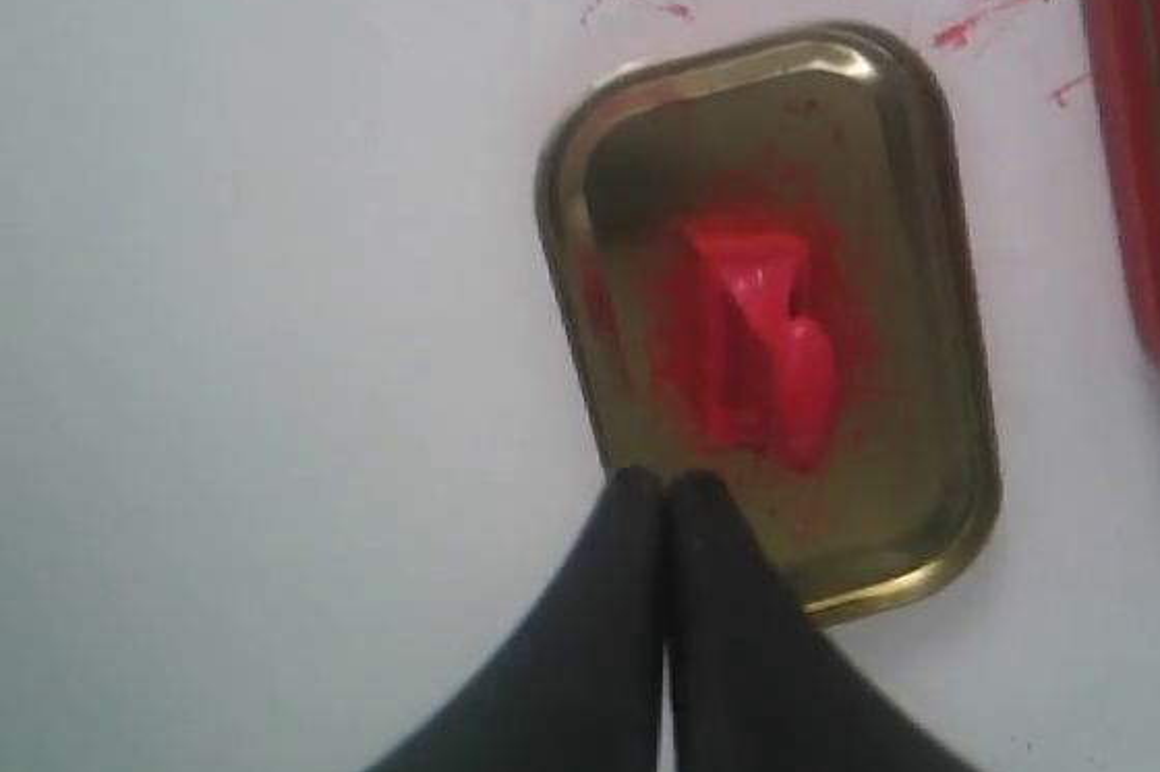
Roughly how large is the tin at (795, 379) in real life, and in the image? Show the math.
Physical span ≈ 13.3 cm
Opposite edges: (714, 53), (855, 615)
Span in pixels = √((855 - 714)² + (615 - 53)²) = 579 px
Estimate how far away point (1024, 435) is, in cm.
24.3
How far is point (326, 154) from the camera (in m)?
0.205
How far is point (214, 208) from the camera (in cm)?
20.5
